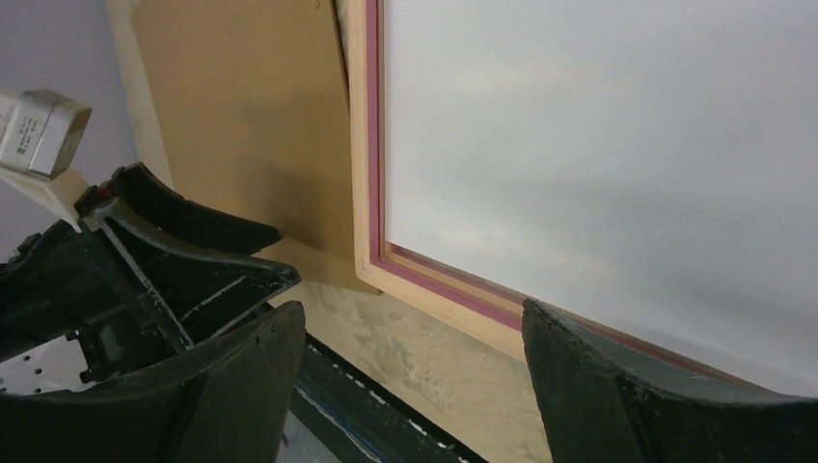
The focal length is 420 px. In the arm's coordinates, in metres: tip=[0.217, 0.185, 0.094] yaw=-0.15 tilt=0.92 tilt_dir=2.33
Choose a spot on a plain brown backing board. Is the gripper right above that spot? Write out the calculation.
Plain brown backing board: at (242, 58)
Going straight down, the gripper lands at: (524, 260)
Gap right in the picture: about -0.274 m
Gap up in the picture: about 0.108 m
Picture right, in the arm's axes = (cos(yaw), sin(yaw)) = (cos(-0.15), sin(-0.15)) = (0.989, -0.149)
Picture up, in the arm's axes = (-sin(yaw), cos(yaw)) = (0.149, 0.989)
Move = gap right * picture right + gap up * picture up = -0.274 * (0.989, -0.149) + 0.108 * (0.149, 0.989) = (-0.255, 0.148) m
Goal = tip + move = (0.217, 0.185) + (-0.255, 0.148) = (-0.038, 0.333) m
Distance to move = sqrt((-0.255)^2 + 0.148^2) = 0.295 m
Lined up (within 0.02 m)? 0.295 >= 0.02, so no
